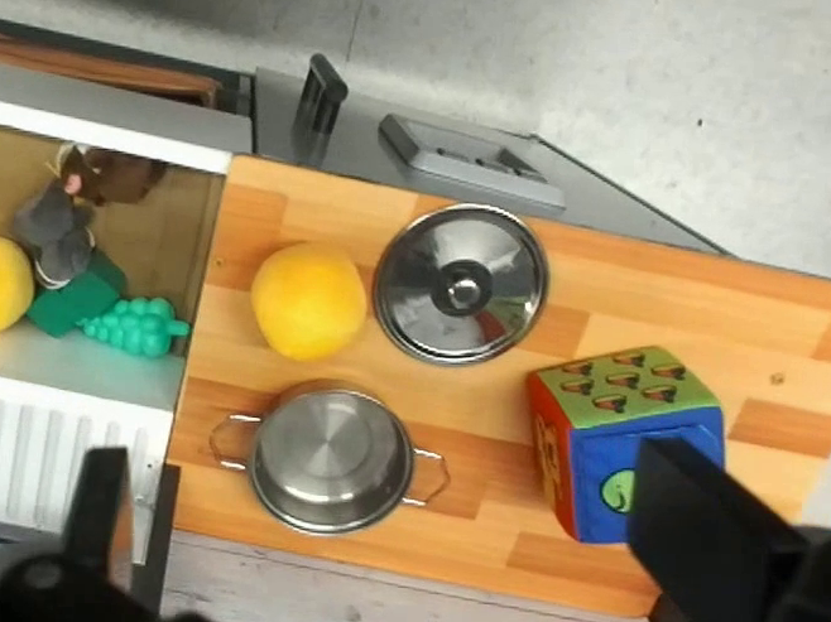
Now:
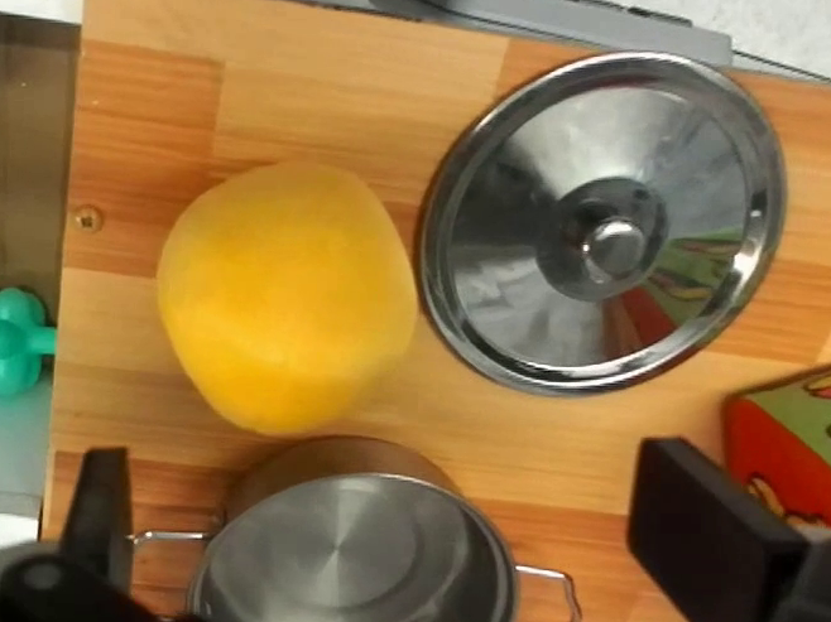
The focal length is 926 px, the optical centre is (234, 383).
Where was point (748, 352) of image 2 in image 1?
[537, 350]
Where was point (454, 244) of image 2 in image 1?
[391, 286]
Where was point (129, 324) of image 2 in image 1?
[234, 313]
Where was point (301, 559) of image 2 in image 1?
[308, 446]
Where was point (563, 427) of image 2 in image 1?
[447, 384]
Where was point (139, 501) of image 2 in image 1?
[227, 408]
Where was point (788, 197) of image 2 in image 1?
[551, 276]
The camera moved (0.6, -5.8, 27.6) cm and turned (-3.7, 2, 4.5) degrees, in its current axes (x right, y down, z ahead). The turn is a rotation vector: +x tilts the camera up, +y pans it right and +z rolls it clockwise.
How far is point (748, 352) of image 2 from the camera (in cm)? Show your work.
In image 1: (537, 350)
Lens distortion: small
With the camera's turn undone = (537, 350) rotated by (3.7, -2, -4.5) degrees = (497, 268)
Disparity in x = 497 − 748 = -251 px
Pixels from centre = 497 − 234 = 263 px
Depth = (focal length × move right − pixels from centre × move ahead) / disparity = (926 × 0.6 − 263 × 27.6) / (-251) = (555.6 − 7258.8) / (-251) = -6703.2 / (-251) = 26.7 cm
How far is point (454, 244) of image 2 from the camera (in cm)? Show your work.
In image 1: (391, 286)
Lens distortion: small
With the camera's turn undone = (391, 286) rotated by (3.7, -2, -4.5) degrees = (349, 215)
Disparity in x = 349 − 454 = -105 px
Pixels from centre = 349 − 234 = 115 px
Depth = (focal length × move right − pixels from centre × move ahead) / disparity = (926 × 0.6 − 115 × 27.6) / (-105) = (555.6 − 3174) / (-105) = -2618.4 / (-105) = 24.9 cm
